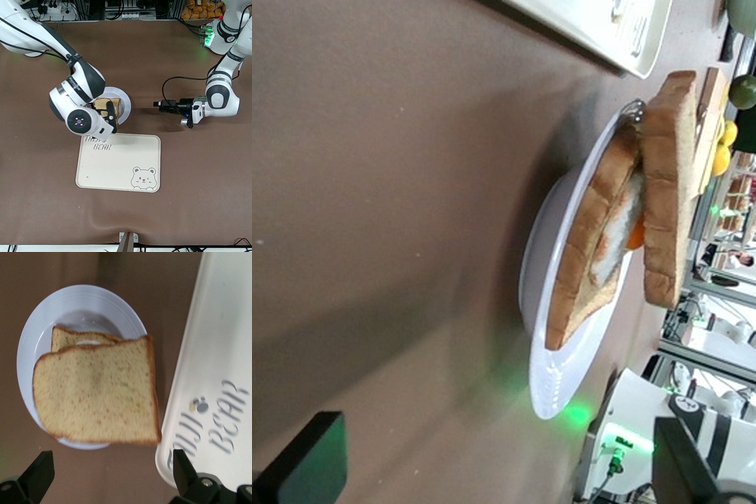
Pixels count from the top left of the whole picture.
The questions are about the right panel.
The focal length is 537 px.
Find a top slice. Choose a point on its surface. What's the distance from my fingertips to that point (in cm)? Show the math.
Where the fingertips would meet: at (500, 444), depth ≈ 16.4 cm
Top slice: at (671, 187), depth ≈ 29.7 cm
Forward = object depth − fingertip depth = 29.7 − 16.4 = 13.3 cm
Right of the fingertips ≈ 8.7 cm
Down from the fingertips ≈ -9.3 cm
Distance = √(forward² + right² + down²) = √(13.3² + 8.7² + (-9.3)²) = 18.4 cm
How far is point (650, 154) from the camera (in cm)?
29.4
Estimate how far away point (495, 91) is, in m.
0.232
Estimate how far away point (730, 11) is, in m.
0.841
